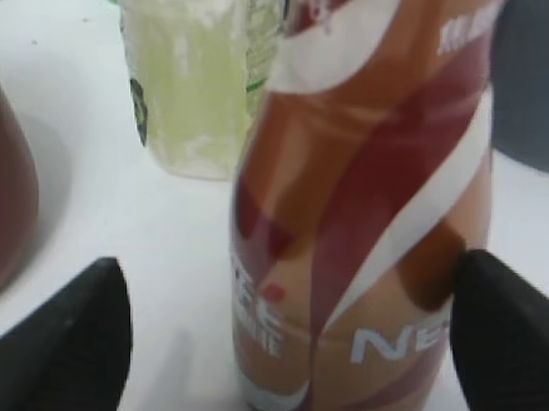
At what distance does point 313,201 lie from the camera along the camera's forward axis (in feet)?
0.341

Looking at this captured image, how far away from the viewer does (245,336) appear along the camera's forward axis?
0.467 feet

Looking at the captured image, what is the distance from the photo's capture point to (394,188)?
0.322 feet

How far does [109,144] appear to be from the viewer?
0.245m

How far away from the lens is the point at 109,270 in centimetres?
11.2

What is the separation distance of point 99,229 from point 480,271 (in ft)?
0.468

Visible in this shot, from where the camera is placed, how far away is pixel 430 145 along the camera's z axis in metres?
0.095

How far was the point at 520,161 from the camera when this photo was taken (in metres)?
0.239

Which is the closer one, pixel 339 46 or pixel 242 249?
pixel 339 46

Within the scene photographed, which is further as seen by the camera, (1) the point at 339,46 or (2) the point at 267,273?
(2) the point at 267,273

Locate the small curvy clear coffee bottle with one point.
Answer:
(365, 202)

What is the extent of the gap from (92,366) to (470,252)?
0.070m

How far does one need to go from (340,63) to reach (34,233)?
0.157 metres

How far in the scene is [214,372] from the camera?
0.588 ft

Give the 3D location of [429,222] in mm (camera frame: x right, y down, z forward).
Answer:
(26, 3, 104)

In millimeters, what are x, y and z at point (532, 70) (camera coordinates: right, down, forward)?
(91, -47, 212)

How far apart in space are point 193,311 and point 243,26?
0.094 m

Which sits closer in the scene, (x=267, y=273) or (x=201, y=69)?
(x=267, y=273)
